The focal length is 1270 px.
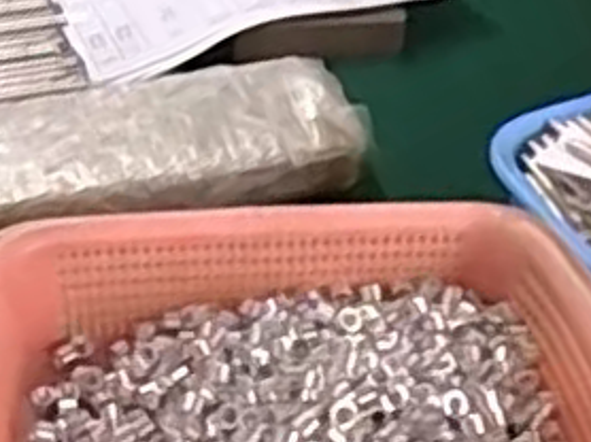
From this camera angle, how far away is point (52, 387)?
60.1 cm

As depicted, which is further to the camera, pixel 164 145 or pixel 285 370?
pixel 164 145

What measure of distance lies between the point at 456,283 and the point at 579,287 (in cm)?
6.5

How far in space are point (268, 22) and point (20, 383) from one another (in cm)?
35.5

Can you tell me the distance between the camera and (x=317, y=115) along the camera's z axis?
0.753 meters

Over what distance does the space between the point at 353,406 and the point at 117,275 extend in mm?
142

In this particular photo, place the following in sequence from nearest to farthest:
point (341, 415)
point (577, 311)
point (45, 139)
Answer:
point (341, 415), point (577, 311), point (45, 139)

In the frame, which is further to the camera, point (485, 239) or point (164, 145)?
point (164, 145)

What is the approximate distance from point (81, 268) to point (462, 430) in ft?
0.642

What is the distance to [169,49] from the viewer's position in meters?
0.843

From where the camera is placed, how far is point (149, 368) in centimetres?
60.2

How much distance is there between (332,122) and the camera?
0.752 metres

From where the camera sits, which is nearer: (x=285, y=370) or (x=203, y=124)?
(x=285, y=370)

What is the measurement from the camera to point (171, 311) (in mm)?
632

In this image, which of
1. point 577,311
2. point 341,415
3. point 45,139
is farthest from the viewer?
point 45,139

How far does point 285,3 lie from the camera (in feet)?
2.809

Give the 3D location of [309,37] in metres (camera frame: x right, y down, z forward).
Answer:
(0.009, -0.123, 0.860)

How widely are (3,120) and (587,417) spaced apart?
0.368 metres

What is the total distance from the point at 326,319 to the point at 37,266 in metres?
0.140

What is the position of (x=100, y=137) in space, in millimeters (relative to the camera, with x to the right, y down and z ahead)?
(-112, -49, 727)

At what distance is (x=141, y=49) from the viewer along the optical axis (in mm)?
852

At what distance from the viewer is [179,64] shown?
0.826 m

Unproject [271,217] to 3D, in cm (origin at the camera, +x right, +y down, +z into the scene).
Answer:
(-1.2, -0.2, 62.6)
